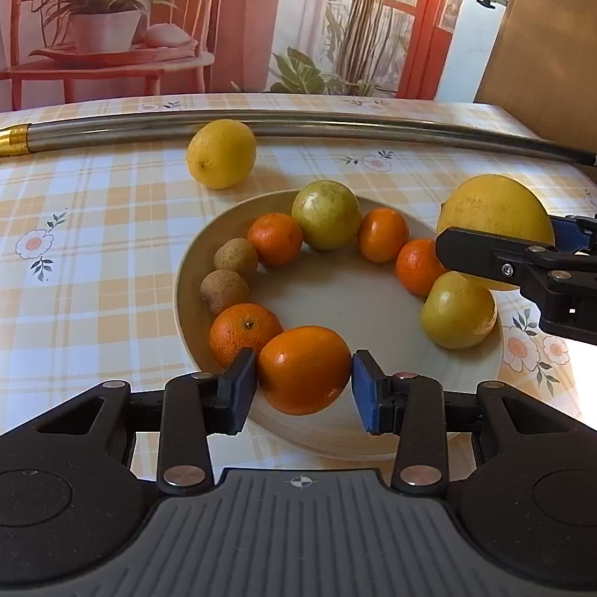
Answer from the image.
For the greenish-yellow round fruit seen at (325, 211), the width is 0.04 meters.
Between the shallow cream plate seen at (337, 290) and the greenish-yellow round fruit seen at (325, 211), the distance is 0.05 meters.
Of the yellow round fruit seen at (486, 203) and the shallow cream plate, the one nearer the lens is the yellow round fruit.
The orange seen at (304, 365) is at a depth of 0.13 meters.
